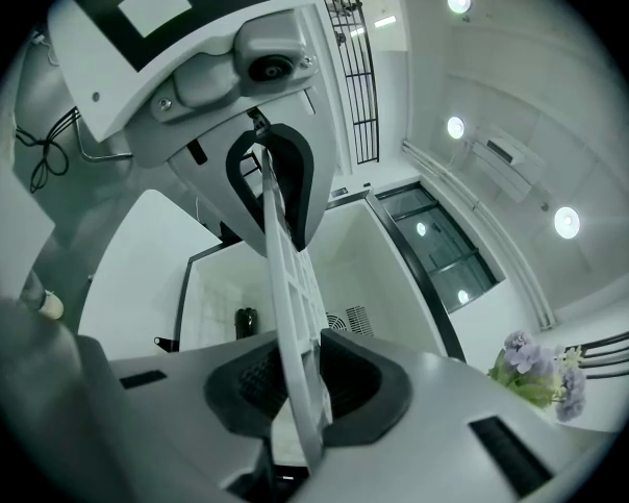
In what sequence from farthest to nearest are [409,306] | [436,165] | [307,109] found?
[436,165]
[409,306]
[307,109]

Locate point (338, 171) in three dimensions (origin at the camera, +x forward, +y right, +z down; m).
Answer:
(4.749, 0.797, -2.603)

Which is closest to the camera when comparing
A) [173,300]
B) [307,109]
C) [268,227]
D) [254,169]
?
[307,109]

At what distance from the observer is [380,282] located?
32.5 cm

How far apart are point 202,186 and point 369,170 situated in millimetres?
5305

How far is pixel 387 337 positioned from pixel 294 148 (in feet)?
1.318

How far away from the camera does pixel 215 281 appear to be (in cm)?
35.3

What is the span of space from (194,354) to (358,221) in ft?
1.053

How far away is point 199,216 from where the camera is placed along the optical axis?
138.1cm

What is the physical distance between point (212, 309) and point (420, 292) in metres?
0.420

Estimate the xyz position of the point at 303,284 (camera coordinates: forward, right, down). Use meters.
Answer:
(0.127, -0.009, 0.027)

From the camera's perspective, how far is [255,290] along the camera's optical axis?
1.529 ft

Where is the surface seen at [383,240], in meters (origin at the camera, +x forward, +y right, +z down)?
(0.241, 0.112, -0.019)

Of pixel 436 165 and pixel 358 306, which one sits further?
pixel 436 165

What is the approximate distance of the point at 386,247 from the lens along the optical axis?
237mm

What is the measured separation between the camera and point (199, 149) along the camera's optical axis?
0.197ft

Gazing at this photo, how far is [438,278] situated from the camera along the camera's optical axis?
9.224 feet

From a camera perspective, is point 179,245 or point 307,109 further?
point 179,245

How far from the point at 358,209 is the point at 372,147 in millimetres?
5206

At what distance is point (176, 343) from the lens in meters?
0.220

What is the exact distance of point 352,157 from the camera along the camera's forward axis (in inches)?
165.80

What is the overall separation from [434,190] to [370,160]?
2.159 metres

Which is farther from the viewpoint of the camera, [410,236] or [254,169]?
[410,236]
